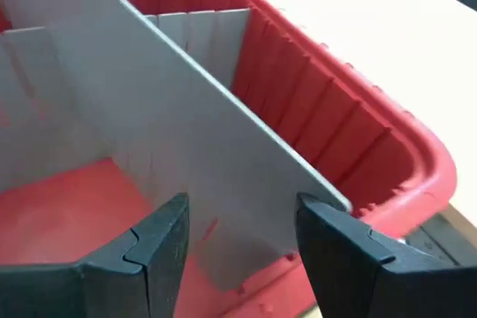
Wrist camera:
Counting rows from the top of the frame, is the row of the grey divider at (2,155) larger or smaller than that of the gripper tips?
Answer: smaller
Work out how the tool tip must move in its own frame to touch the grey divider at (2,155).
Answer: left by 211 millimetres, down by 34 millimetres and forward by 149 millimetres
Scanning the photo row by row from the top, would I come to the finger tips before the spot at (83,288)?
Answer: yep
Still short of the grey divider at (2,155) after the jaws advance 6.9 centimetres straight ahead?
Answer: yep
